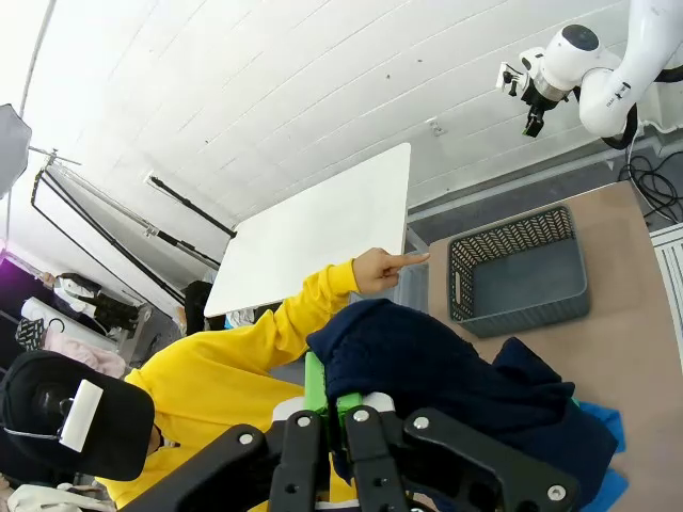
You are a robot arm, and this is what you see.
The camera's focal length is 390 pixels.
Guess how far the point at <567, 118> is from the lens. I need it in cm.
Approximately 165.5 centimetres
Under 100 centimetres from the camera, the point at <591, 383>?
Yes
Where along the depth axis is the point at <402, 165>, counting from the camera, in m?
Approximately 1.387 metres
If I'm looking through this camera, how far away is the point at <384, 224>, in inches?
Approximately 50.9 inches
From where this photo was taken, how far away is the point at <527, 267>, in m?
Approximately 0.852 metres
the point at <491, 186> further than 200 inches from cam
No
